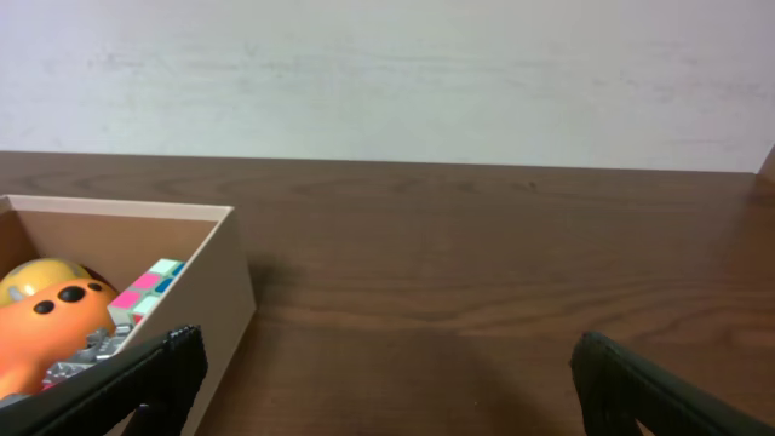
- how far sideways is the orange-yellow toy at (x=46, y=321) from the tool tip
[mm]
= left: 210
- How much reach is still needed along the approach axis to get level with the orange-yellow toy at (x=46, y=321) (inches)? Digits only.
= 4.7
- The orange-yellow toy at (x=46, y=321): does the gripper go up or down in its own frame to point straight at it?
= down
